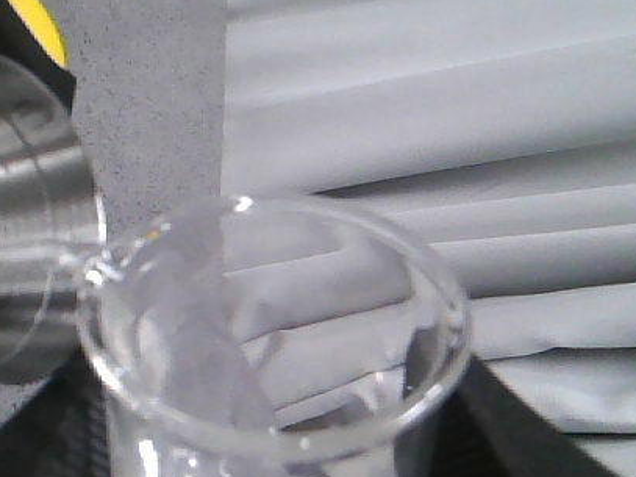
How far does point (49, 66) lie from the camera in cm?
18.0

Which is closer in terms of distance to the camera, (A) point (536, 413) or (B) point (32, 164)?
(A) point (536, 413)

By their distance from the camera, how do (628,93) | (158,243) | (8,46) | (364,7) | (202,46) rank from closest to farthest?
(158,243) → (8,46) → (628,93) → (202,46) → (364,7)

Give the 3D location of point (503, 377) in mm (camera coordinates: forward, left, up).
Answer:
(525, -123, -91)

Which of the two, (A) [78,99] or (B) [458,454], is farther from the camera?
(A) [78,99]

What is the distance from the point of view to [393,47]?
0.671m

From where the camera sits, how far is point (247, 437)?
8.4 cm

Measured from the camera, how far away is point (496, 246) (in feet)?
1.828

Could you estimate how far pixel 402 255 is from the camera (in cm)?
12.5

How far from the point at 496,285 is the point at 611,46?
20.5cm

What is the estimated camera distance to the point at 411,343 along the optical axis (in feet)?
0.388

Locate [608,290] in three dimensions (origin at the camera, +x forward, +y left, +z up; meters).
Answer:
(0.532, -0.195, -0.034)

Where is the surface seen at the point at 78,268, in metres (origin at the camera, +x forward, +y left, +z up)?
(0.121, 0.038, -0.005)

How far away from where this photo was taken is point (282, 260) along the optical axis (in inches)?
5.04

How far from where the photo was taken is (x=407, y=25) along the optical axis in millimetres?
678

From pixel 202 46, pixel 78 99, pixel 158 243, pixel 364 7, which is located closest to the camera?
pixel 158 243

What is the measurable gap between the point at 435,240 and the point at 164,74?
0.780ft

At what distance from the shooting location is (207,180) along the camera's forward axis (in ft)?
2.055

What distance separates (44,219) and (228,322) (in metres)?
0.035

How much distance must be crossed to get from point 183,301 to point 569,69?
0.533 metres

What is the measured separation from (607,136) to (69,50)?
0.399 meters

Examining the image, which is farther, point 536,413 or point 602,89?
point 602,89

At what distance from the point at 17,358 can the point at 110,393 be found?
0.023 meters
